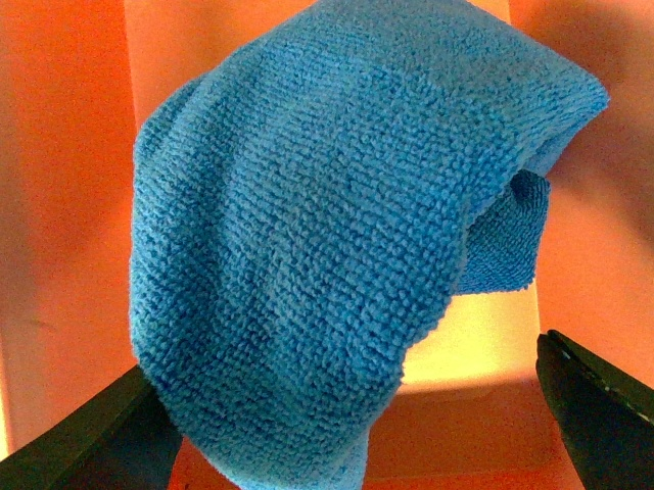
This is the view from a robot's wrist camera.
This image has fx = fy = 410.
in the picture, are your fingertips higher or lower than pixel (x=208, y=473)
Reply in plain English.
In the picture, the fingertips appear higher than pixel (x=208, y=473).
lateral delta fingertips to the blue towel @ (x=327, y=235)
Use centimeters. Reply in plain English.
Seen from the wrist camera, the blue towel @ (x=327, y=235) is offset from the fingertips by 0.8cm to the left.
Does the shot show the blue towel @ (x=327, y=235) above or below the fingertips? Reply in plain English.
In the shot, the blue towel @ (x=327, y=235) is above the fingertips.
